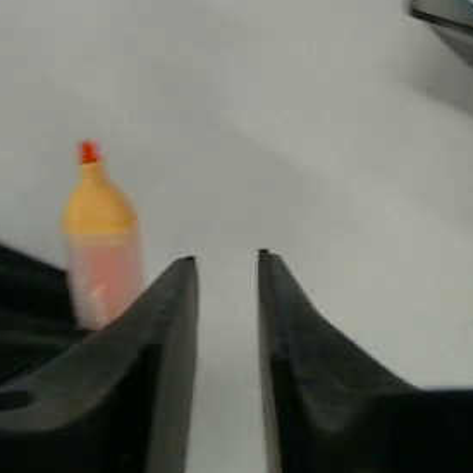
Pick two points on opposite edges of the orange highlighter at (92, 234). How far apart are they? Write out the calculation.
Physical span ≈ 2.1 cm
Endpoints: (65, 238), (137, 229)
Span in pixels = sqrt((137 - 65)^2 + (238 - 229)^2) = 73 px
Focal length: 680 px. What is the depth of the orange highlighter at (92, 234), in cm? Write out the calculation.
Distance from the camera = focal length * physical span / span in pixels = 680 * 2.1 / 73 = 19.6 cm
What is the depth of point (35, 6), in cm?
56.9
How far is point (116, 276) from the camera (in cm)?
21.0
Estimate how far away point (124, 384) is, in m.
0.080
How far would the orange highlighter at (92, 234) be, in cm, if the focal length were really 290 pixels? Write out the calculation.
Distance from the camera = focal length * physical span / span in pixels = 290 * 2.1 / 73 = 8.3 cm
